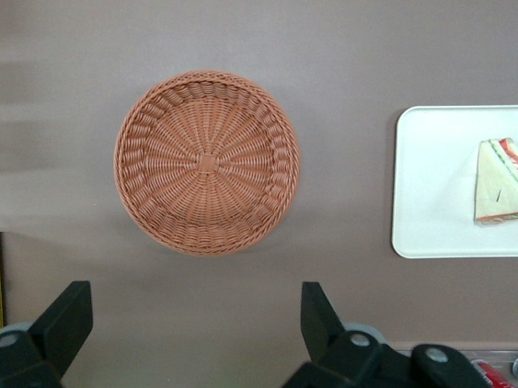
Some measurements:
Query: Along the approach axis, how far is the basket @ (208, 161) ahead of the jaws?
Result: 44.6 centimeters.
